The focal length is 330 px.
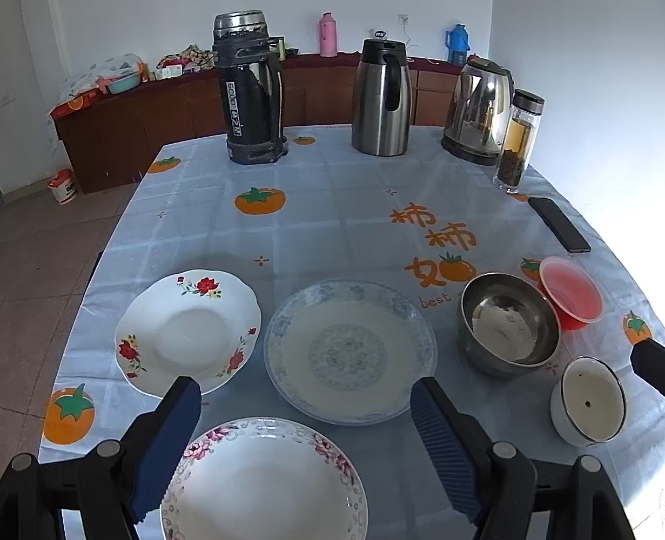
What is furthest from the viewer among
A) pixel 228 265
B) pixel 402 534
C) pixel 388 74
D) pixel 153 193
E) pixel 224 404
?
pixel 153 193

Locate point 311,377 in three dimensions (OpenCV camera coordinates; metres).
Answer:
(-0.020, 0.110, 0.327)

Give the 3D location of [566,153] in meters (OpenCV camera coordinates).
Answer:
(1.524, -0.772, 1.661)

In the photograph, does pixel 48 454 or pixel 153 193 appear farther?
pixel 153 193

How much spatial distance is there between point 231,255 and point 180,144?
536 millimetres

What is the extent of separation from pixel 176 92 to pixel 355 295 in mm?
2297

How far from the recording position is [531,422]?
0.289 m

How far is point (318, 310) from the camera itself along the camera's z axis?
383 mm

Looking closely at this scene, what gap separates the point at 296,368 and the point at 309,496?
13.4 centimetres

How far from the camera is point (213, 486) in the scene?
239 millimetres

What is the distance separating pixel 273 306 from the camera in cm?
39.8

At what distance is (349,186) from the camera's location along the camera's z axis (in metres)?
0.606

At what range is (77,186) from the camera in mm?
2352

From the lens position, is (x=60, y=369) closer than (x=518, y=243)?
Yes

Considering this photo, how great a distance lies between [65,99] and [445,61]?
3.102m

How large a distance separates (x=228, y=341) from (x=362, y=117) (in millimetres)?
549

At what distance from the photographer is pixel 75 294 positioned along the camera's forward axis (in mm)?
1493

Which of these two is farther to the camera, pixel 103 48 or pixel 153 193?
pixel 103 48

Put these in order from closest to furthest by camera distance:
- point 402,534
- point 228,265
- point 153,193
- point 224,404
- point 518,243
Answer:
point 402,534 → point 224,404 → point 228,265 → point 518,243 → point 153,193

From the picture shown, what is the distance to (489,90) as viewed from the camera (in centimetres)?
61.8

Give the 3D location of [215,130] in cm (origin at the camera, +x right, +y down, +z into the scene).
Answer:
(-84.4, -104.6, 219.9)

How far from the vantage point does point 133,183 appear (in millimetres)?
2354

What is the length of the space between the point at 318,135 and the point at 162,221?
450mm
